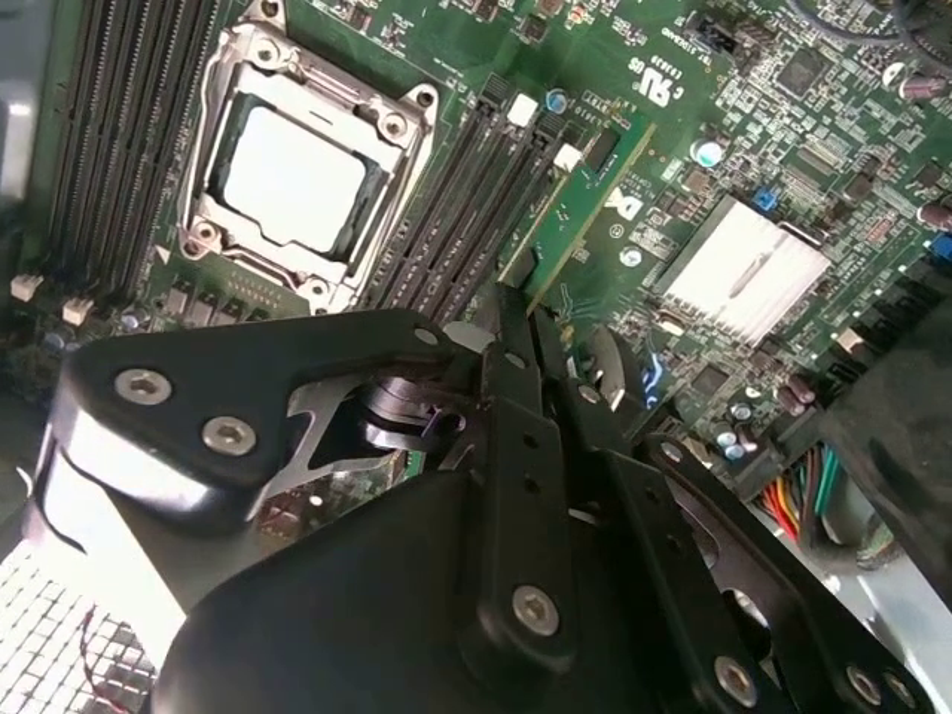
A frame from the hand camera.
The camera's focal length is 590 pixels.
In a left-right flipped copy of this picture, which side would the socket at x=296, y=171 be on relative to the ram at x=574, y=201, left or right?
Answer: right
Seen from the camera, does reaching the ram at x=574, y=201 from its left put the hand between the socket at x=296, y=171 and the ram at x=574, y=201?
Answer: yes
